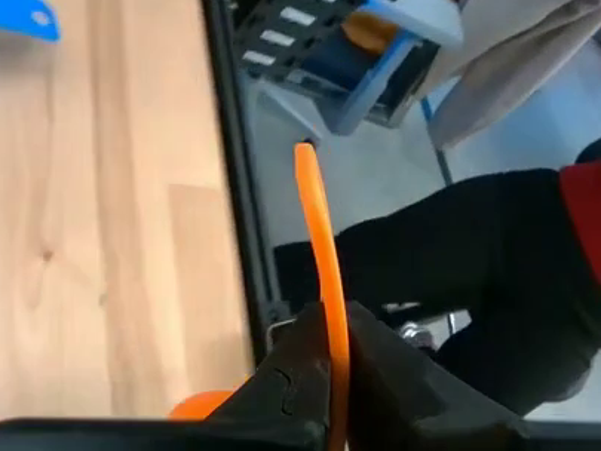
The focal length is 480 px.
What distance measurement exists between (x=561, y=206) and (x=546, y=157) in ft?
7.188

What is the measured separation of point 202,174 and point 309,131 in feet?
4.013

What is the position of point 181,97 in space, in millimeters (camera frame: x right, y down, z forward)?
(-89, -96, 359)

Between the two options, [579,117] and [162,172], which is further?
[579,117]

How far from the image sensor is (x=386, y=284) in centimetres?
89.1

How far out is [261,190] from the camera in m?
0.370

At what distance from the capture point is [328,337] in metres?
0.085

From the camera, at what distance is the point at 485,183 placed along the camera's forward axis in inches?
35.31

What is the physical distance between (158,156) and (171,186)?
0.89 inches

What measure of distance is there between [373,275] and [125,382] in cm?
67.5

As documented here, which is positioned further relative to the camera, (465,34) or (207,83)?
(465,34)

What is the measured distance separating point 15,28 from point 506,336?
824mm

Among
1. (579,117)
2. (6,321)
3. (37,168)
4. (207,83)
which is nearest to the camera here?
(6,321)

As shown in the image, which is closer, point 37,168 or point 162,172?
point 37,168

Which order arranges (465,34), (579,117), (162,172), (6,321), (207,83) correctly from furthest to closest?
(579,117) → (465,34) → (207,83) → (162,172) → (6,321)

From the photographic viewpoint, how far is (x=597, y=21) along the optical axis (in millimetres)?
905

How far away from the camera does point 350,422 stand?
86 millimetres

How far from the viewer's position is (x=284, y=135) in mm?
1555

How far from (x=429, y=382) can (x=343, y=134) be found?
1.021 metres

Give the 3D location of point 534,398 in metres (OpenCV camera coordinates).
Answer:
(0.414, 0.306, 0.849)

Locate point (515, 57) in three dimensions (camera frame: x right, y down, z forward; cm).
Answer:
(43.2, -33.8, 98.2)

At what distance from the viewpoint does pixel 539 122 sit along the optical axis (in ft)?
9.350

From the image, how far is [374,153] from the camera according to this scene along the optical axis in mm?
1848
